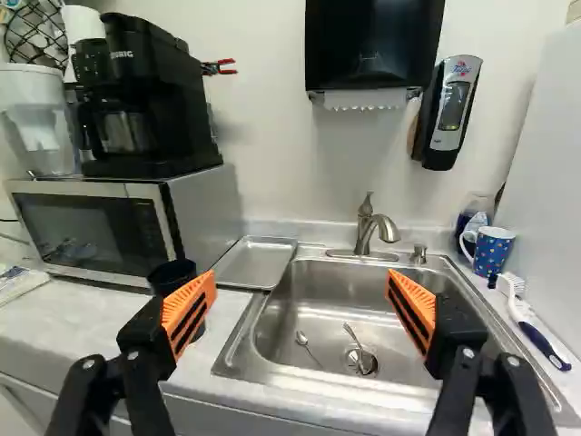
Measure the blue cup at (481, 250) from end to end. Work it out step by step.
True size ≈ 13.7 cm
Edge pixels: (473, 268), (492, 227)
Size in the image = sqrt((492 - 473)^2 + (268 - 227)^2) = 45 px
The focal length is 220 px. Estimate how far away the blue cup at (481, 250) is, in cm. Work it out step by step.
Depth = focal length * true size / size in the image = 220 * 13.7 / 45 = 67.0 cm
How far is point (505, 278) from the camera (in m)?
0.581
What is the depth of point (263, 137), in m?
0.788
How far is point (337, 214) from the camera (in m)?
0.847
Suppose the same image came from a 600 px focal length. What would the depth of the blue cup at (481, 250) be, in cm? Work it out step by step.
Depth = focal length * true size / size in the image = 600 * 13.7 / 45 = 182.7 cm
